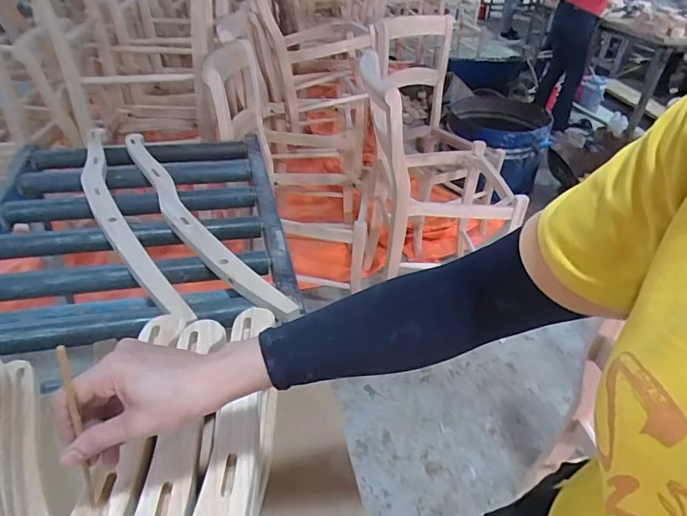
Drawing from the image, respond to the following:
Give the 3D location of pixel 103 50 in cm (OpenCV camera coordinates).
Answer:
(-104.5, -90.3, 205.5)

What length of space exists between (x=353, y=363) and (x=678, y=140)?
261 mm

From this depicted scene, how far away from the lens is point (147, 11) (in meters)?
2.215

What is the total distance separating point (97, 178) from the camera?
3.940 feet

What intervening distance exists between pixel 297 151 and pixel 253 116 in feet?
1.925

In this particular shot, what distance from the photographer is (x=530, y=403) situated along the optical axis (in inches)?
67.23

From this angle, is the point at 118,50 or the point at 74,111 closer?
the point at 74,111

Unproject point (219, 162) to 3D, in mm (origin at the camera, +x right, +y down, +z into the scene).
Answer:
(-367, -282, 1402)

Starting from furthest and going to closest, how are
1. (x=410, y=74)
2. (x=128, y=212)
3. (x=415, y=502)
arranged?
(x=410, y=74) → (x=415, y=502) → (x=128, y=212)

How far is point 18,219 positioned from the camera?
1.169 meters

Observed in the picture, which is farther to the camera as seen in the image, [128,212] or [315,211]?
[315,211]

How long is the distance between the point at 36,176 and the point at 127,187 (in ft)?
0.793

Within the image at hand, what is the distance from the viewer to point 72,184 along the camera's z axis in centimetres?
128.8

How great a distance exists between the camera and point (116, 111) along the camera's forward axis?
1936 mm

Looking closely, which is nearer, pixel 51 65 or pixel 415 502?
pixel 415 502

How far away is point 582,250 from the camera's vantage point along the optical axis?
0.270 m

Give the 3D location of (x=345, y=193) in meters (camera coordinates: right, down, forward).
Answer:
(0.009, -0.284, 2.094)

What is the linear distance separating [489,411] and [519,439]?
13.0 cm

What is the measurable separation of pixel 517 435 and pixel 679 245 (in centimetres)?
163.0

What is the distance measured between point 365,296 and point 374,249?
1658 millimetres

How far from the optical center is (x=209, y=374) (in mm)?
370

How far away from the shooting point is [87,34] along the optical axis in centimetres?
214.6

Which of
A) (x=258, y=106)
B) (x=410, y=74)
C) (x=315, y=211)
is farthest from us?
(x=315, y=211)
